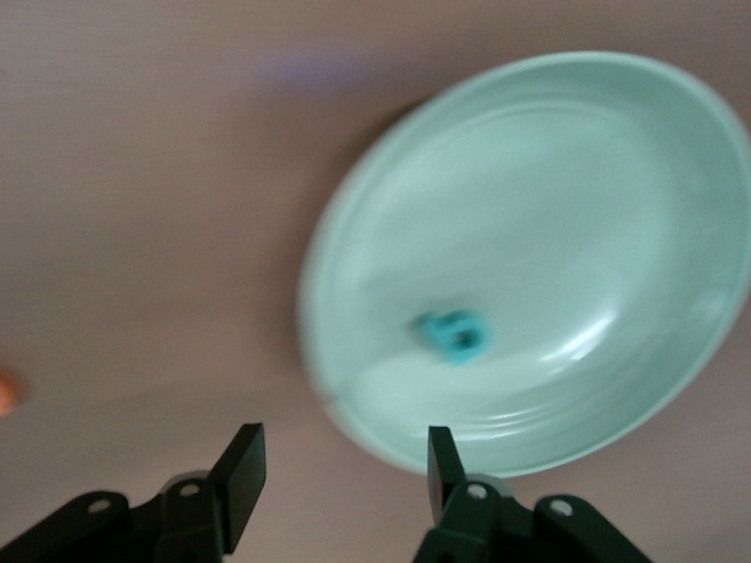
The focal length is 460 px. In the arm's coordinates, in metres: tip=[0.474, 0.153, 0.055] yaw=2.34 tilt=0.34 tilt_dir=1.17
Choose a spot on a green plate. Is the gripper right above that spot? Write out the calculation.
Green plate: pixel (610, 222)
Where the gripper would land: (341, 388)
Offset right in the picture: about 0.127 m
Offset up in the picture: about 0.062 m
Picture right, in the arm's axes = (cos(yaw), sin(yaw)) = (cos(2.34), sin(2.34)) = (-0.696, 0.718)
Picture up, in the arm's axes = (-sin(yaw), cos(yaw)) = (-0.718, -0.696)
Move = offset right * picture right + offset up * picture up = 0.127 * (-0.696, 0.718) + 0.062 * (-0.718, -0.696) = (-0.133, 0.048) m
Goal = tip + move = (0.474, 0.153) + (-0.133, 0.048) = (0.341, 0.201) m
Length of the move = sqrt((-0.133)^2 + 0.048^2) = 0.141 m
Lined up (within 0.02 m)? 0.141 >= 0.02, so no
